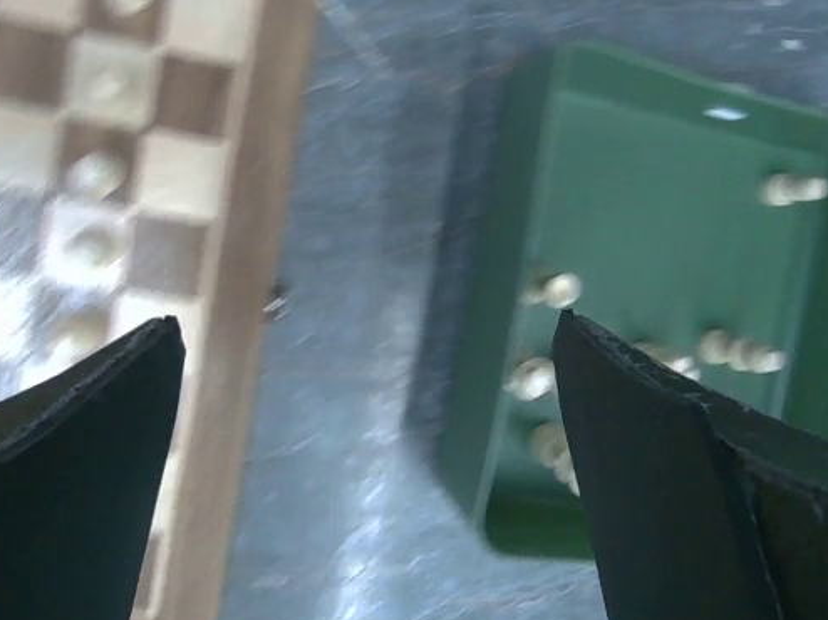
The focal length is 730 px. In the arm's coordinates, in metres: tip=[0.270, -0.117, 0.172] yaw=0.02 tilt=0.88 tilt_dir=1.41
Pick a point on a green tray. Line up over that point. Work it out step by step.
Green tray: pixel (644, 149)
Going straight down, the gripper lands at: (287, 281)
Error right in the image ≈ 0.169 m
Error up in the image ≈ 0.060 m
Image right, in the arm's axes = (cos(yaw), sin(yaw)) = (cos(0.02), sin(0.02)) = (1.000, 0.020)
Image up, in the arm's axes = (-sin(yaw), cos(yaw)) = (-0.020, 1.000)
Move = error right * image right + error up * image up = 0.169 * (1.000, 0.020) + 0.060 * (-0.020, 1.000) = (0.168, 0.063) m
Target = tip + move = (0.270, -0.117) + (0.168, 0.063) = (0.438, -0.054) m
Distance to move = sqrt(0.168^2 + 0.063^2) = 0.179 m
Lined up before the move (within 0.02 m)? 0.179 >= 0.02, so no
